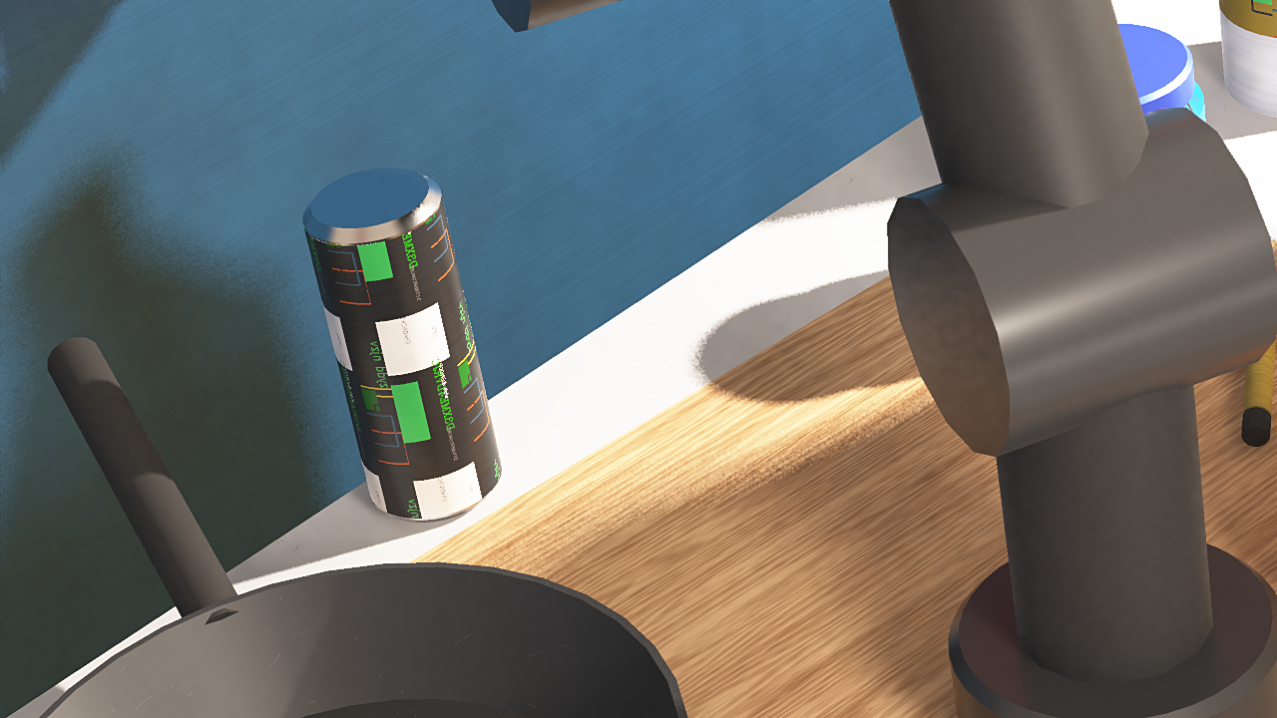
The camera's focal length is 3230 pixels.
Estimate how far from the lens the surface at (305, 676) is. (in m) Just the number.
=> 1.16
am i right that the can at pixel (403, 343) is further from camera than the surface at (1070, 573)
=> Yes.
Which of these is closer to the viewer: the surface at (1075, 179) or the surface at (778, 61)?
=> surface at (1075, 179)
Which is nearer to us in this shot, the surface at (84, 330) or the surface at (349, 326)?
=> surface at (349, 326)
